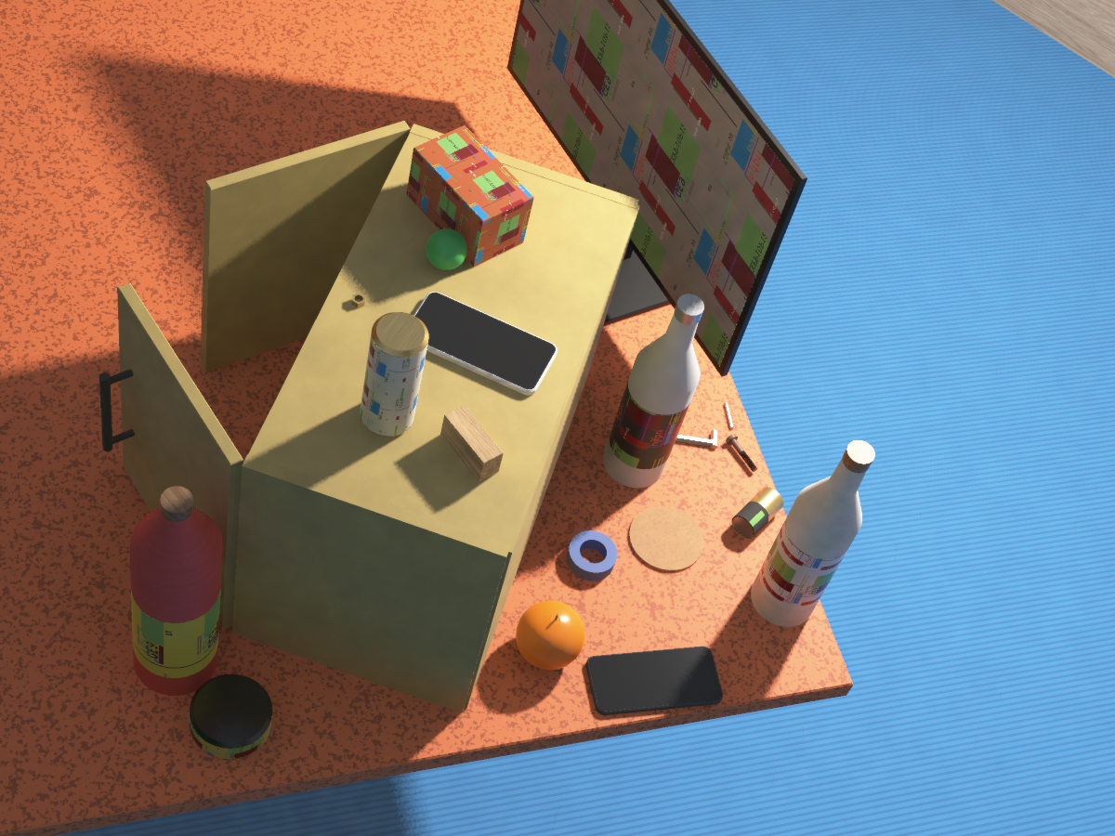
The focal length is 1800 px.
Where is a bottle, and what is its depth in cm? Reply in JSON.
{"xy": [655, 400], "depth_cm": 202.2}
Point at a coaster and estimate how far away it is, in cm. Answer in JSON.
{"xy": [665, 539], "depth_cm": 211.9}
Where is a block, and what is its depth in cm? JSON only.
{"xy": [471, 443], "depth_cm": 171.8}
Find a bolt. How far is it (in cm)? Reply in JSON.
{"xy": [741, 451], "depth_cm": 220.6}
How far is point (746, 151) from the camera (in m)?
1.981
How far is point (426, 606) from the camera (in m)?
1.796
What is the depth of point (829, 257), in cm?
344.4
